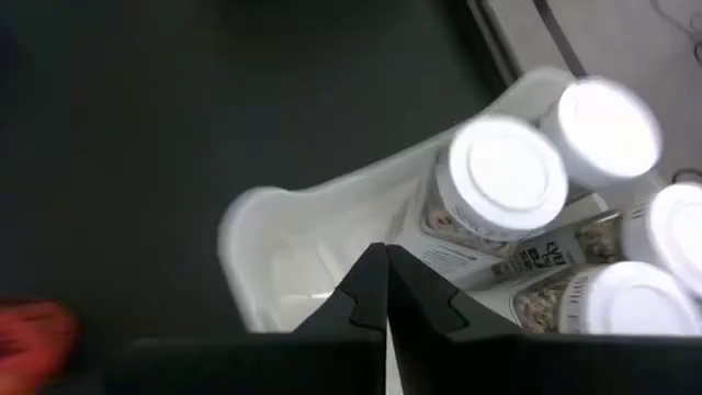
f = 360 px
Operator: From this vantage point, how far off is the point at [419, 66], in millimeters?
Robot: Maybe 284 millimeters.
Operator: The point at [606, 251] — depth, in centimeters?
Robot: The camera is 13.5 centimeters from the point at [606, 251].
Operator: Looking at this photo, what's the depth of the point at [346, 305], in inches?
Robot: The point at [346, 305] sits about 2.7 inches away.
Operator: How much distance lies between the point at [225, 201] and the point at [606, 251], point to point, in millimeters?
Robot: Estimated: 199 millimeters.
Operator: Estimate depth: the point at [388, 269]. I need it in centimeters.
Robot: Maybe 8.8 centimeters.
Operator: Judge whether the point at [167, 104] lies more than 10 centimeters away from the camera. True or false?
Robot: True.
